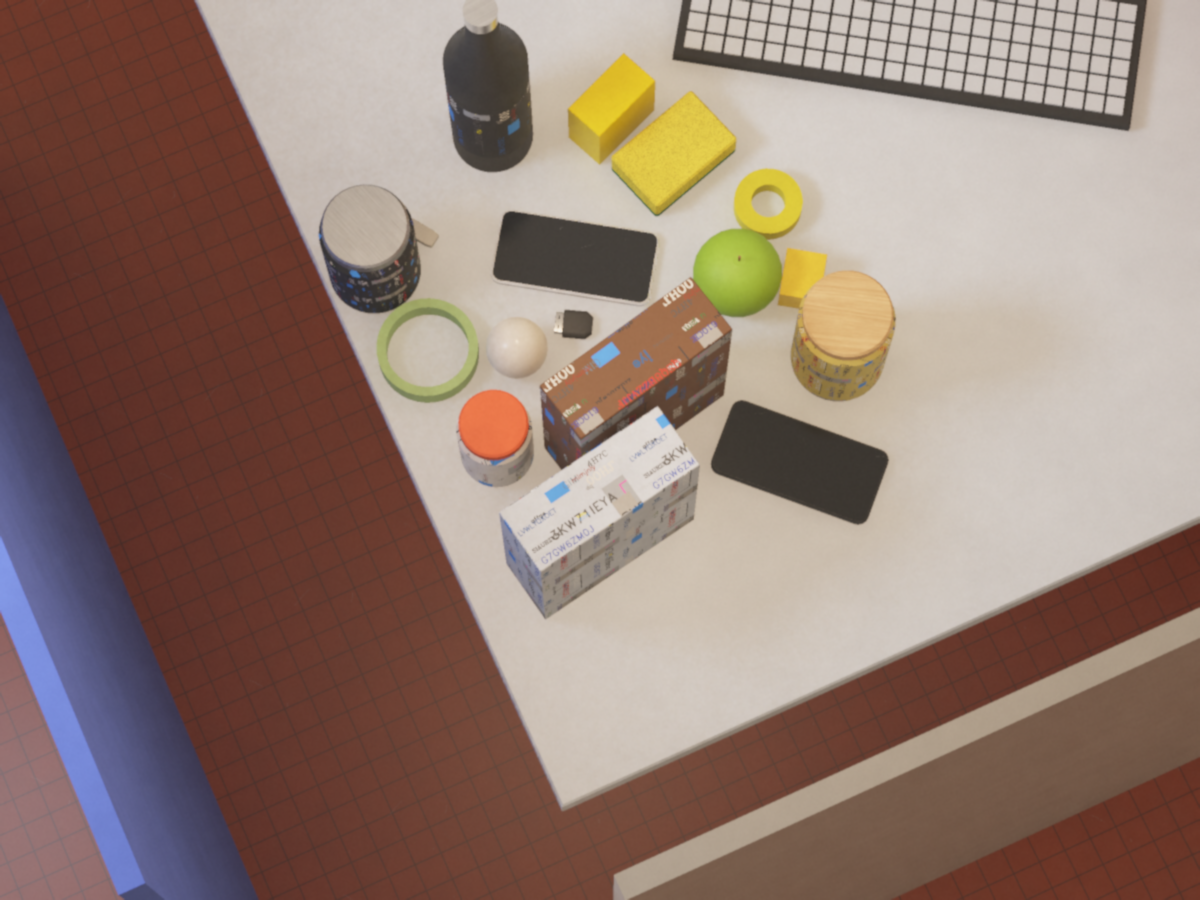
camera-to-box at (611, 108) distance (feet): 9.4
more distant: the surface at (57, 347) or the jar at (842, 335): surface at (57, 347)
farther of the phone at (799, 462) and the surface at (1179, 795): surface at (1179, 795)
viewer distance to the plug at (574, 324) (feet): 9.5
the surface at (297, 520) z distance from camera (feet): 11.6
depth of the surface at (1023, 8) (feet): 9.7
